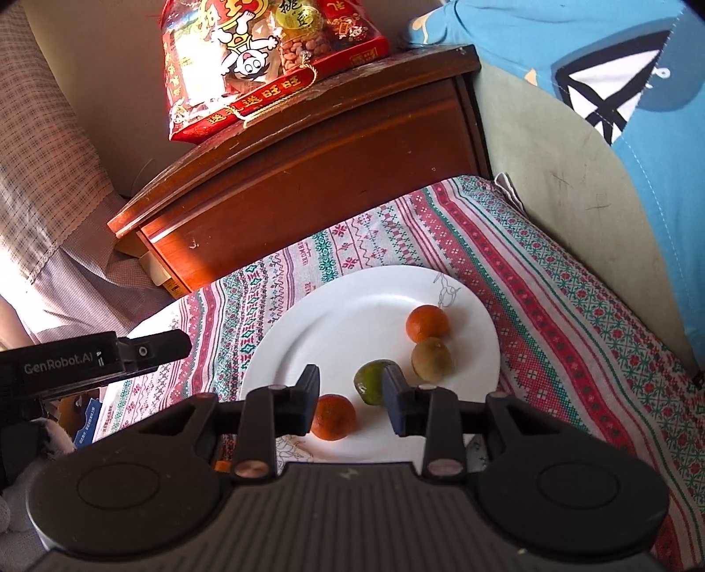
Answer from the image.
The z-distance from the camera to the round white ceramic plate is 28.9cm.
The breadth of the brownish kiwi is about 2.6cm.
By my estimate, the brownish kiwi is 19.6cm from the camera.
